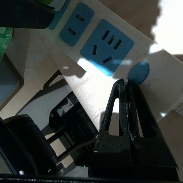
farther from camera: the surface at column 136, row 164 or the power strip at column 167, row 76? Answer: the power strip at column 167, row 76
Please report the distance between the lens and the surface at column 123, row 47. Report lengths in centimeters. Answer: 13.2 centimeters
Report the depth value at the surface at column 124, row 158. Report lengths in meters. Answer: 0.071 meters
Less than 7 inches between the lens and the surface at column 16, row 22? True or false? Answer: true
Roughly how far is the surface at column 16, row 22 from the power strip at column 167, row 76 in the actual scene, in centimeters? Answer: 10.4 centimeters
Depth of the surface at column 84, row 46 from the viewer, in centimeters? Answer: 14.6 centimeters
